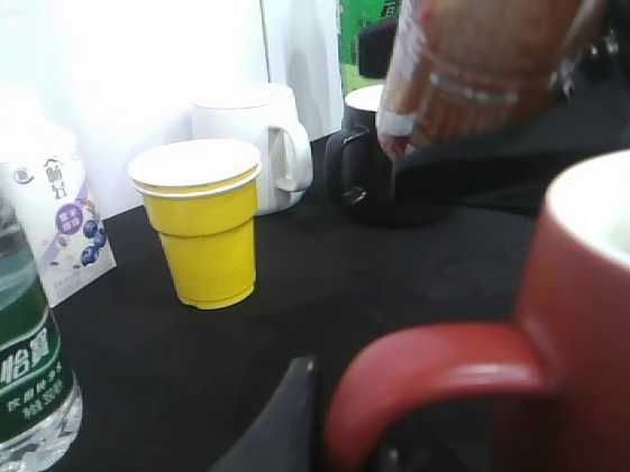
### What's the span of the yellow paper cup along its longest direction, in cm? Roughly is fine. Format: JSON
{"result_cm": 10}

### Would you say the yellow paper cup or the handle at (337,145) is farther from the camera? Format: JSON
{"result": "handle"}

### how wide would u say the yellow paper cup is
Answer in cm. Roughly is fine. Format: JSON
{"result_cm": 6}

